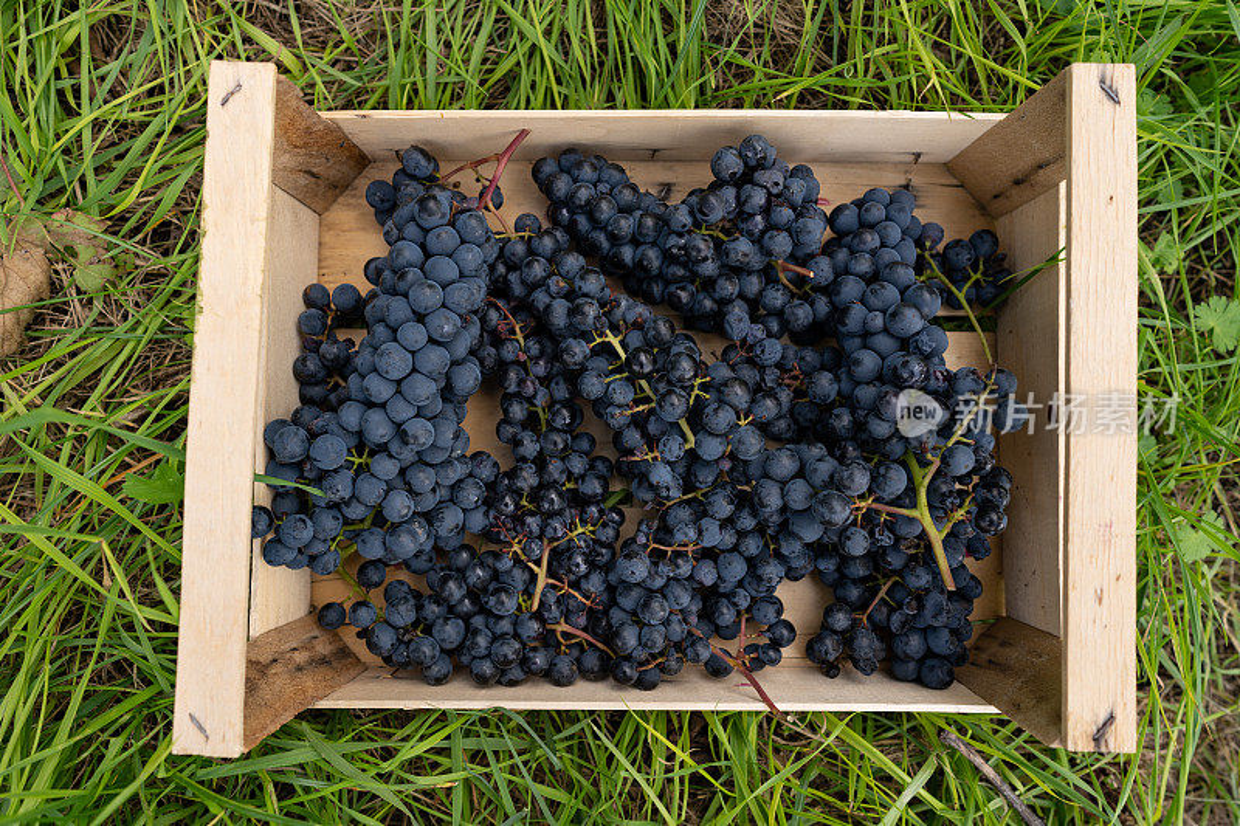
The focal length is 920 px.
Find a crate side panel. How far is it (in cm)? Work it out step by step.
Pixel: (223, 411)
Endpoints: (205, 750), (242, 67)
Size in pixels = sqrt((242 - 205)^2 + (750 - 67)^2) = 684 px
Physical size: about 32.9 cm
Distance = focal length * physical size / size in pixels = 920 * 32.9 / 684 = 44.3 cm
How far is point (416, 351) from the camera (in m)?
0.487
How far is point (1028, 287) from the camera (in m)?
0.544
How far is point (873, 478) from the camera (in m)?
0.506
